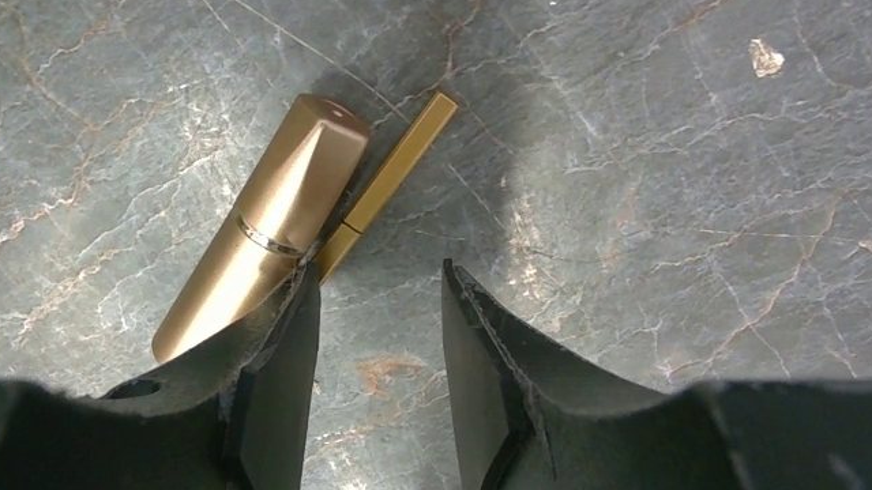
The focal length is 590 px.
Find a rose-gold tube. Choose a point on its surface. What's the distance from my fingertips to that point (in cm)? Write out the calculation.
Where the fingertips would meet: at (379, 277), depth ~ 15.0 cm
Rose-gold tube: at (285, 202), depth ~ 13.3 cm
Ahead = object depth - fingertip depth = 13.3 - 15.0 = -1.7 cm
Right of the fingertips ~ -2.1 cm
Down from the fingertips ~ -1.9 cm
Straight-line distance = sqrt(ahead**2 + right**2 + down**2) = sqrt((-1.7)**2 + (-2.1)**2 + (-1.9)**2) = 3.3 cm
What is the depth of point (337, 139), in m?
0.129
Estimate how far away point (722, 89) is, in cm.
13.6
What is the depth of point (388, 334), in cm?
16.6
